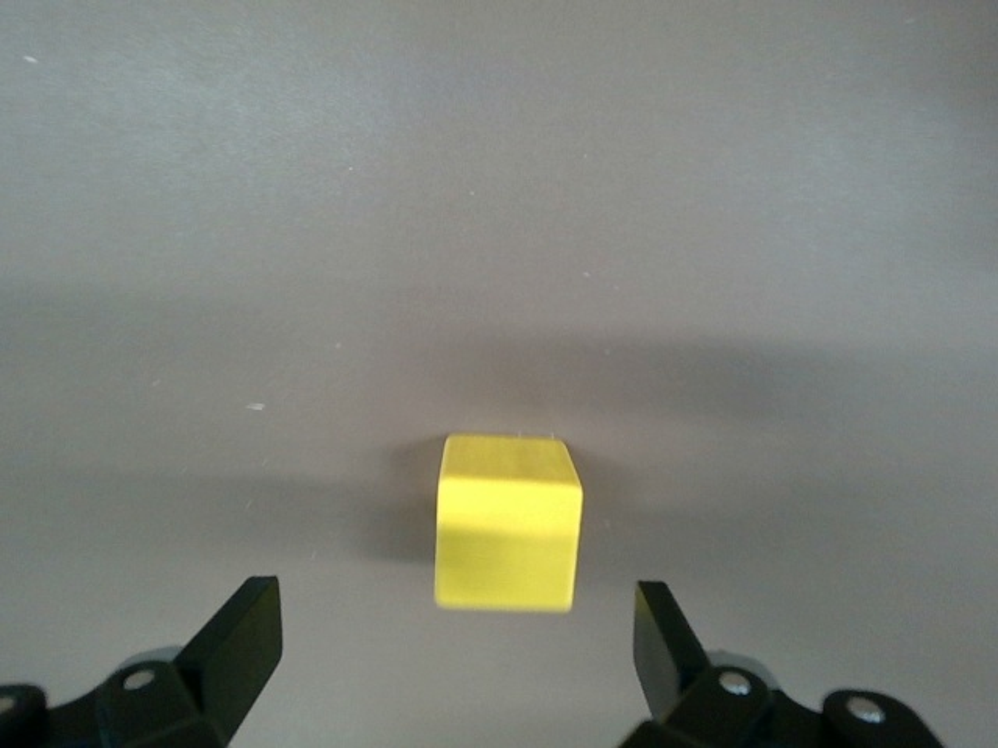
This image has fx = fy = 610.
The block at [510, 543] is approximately 5.0 centimetres in width.
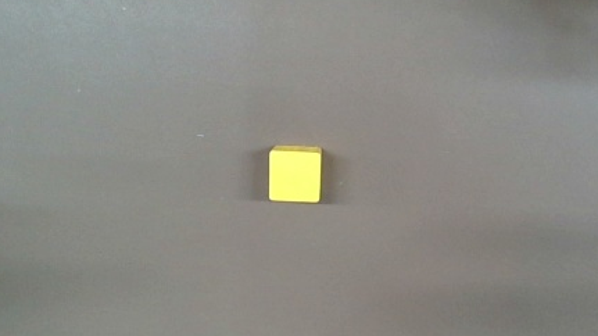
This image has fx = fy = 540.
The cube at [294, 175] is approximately 5.4 centimetres in width.
